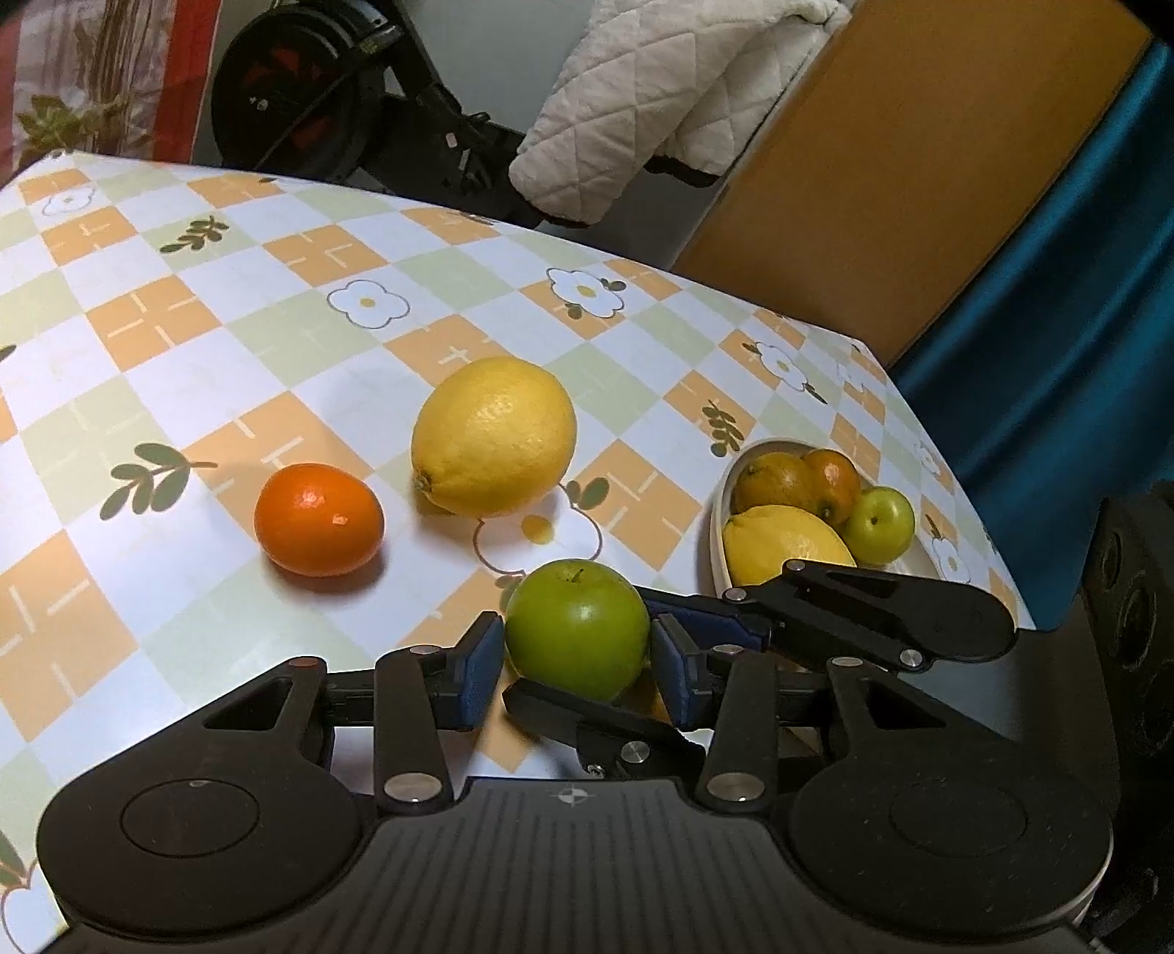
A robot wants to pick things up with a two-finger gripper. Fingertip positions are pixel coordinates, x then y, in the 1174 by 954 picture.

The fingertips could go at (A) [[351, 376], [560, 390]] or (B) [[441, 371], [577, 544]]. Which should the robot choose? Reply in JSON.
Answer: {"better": "B", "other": "slips"}

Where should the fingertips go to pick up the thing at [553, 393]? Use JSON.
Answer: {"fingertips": [[362, 460], [591, 460]]}

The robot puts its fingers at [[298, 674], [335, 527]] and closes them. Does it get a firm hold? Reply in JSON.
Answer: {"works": false, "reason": "finger_hits_object"}

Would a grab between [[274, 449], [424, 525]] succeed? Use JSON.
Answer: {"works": false, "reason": "slips"}

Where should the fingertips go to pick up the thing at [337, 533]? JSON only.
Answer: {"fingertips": [[282, 632], [353, 465]]}

